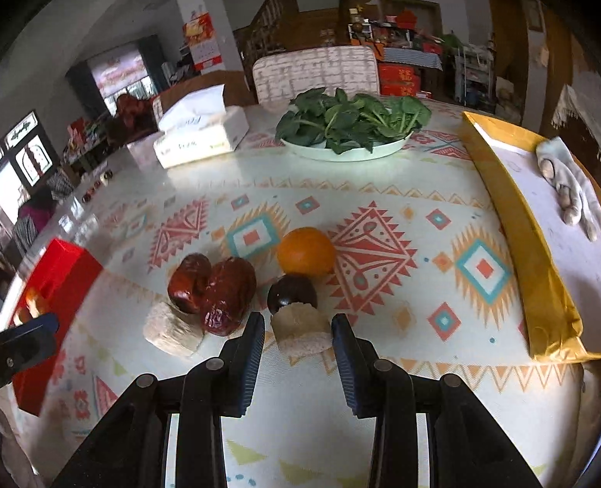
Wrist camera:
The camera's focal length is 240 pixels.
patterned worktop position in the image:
315,422
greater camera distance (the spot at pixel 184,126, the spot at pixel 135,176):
the spot at pixel 135,176
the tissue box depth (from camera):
29 cm
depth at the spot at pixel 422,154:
24 cm
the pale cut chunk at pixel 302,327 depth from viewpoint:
11 cm
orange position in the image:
306,251
